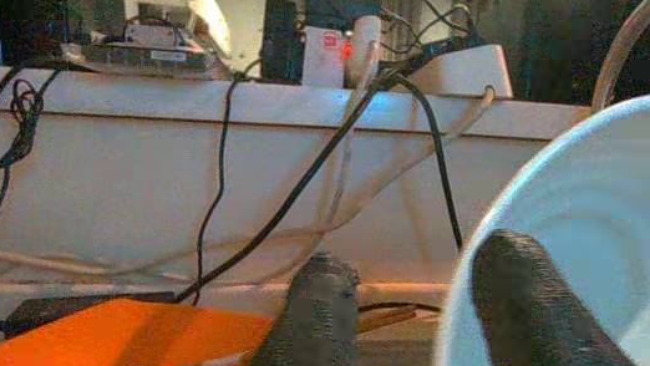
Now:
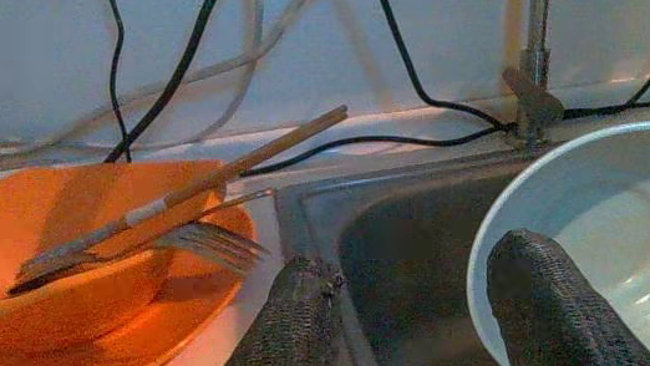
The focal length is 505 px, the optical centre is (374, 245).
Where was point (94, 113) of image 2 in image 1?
[179, 251]
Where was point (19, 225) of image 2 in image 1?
[101, 352]
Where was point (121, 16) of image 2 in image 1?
[224, 178]
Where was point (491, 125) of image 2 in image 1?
hidden
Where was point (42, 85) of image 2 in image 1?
[143, 221]
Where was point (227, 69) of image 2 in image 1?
[301, 230]
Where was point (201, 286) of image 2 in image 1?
out of view
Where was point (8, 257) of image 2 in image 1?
out of view
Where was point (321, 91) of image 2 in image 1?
[378, 259]
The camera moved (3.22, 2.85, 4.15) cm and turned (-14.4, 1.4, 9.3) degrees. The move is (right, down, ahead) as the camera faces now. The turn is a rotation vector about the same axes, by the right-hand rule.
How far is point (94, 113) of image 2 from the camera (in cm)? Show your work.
Match in image 1: (179, 251)
Lens distortion: small
Without the rotation = (179, 251) rotated by (14.4, -1.4, -9.3) degrees = (154, 156)
Shift in x = 154 - 94 = 60 px
Pixels from centre = 154 - 374 = -220 px
Depth = (focal length × move right - pixels from centre × move ahead) / shift = (505 × 3.22 - (-220) × 4.15) / 60 = (1626.1 - (-913)) / 60 = 2539.1 / 60 = 42.3 cm
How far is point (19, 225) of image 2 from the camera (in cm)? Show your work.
Match in image 1: (101, 352)
Lens distortion: small
Without the rotation = (101, 352) rotated by (14.4, -1.4, -9.3) degrees = (104, 267)
Shift in x = 104 - 19 = 85 px
Pixels from centre = 104 - 374 = -270 px
Depth = (focal length × move right - pixels from centre × move ahead) / shift = (505 × 3.22 - (-270) × 4.15) / 85 = (1626.1 - (-1120.5)) / 85 = 2746.6 / 85 = 32.3 cm
